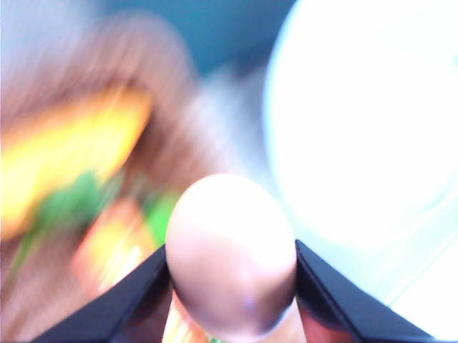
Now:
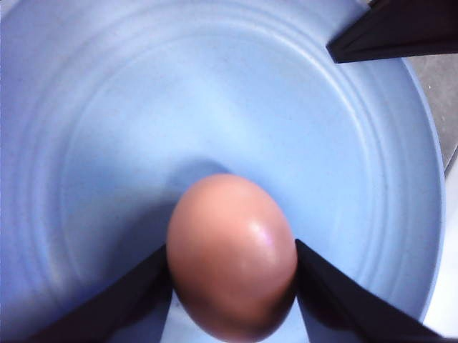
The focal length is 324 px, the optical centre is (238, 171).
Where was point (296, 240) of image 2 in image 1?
on the gripper
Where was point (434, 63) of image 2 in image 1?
out of view
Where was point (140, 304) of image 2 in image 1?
on the gripper
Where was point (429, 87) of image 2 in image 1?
out of view
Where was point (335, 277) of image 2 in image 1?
on the gripper
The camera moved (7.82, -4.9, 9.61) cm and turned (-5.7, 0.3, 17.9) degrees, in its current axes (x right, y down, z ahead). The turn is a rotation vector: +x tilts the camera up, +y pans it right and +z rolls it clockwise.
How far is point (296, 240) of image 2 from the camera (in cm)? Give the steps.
In image 1: it moves with the camera, so can't triangulate
Depth: about 12.5 cm
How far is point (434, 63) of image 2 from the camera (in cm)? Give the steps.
In image 1: out of view, so can't triangulate
Depth: about 29.9 cm
